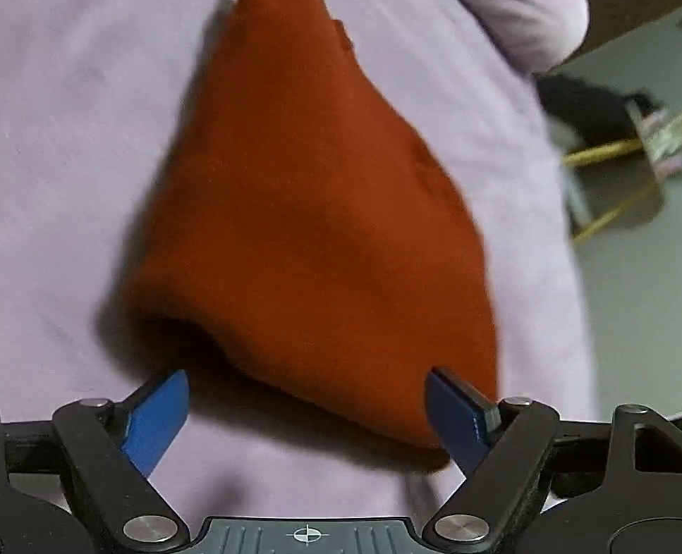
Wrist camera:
Operator: From the camera, how far is the spot at (573,395)?
Robot: I'd estimate 53.1 cm.
Operator: Let me know the depth of the spot at (679,159).
Robot: About 173.9 cm from the camera.
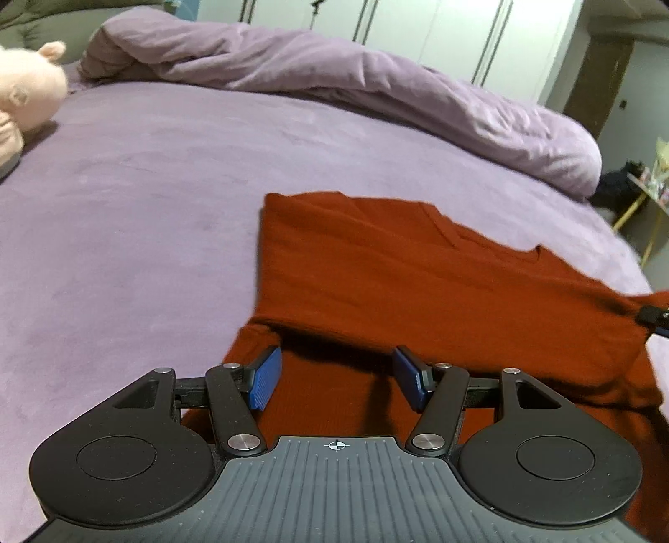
Operator: From the camera, how far is the spot at (291,239)?
Robot: I'd estimate 21.7 cm.
Operator: Let me know the depth of the spot at (163,74).
Robot: About 60.9 cm from the camera.
